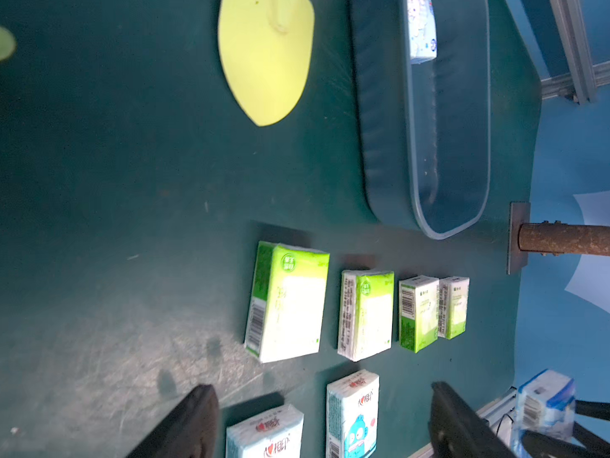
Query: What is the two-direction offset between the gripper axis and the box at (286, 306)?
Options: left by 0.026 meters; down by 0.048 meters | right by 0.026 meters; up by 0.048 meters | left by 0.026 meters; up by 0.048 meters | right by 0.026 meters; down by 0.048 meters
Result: left by 0.026 meters; down by 0.048 meters
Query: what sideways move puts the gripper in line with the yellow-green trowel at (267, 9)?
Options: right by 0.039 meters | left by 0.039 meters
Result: left by 0.039 meters
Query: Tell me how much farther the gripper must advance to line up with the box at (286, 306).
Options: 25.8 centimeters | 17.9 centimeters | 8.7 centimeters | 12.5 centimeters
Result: 8.7 centimeters
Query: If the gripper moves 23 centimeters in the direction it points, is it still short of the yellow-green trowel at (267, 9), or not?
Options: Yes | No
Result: No
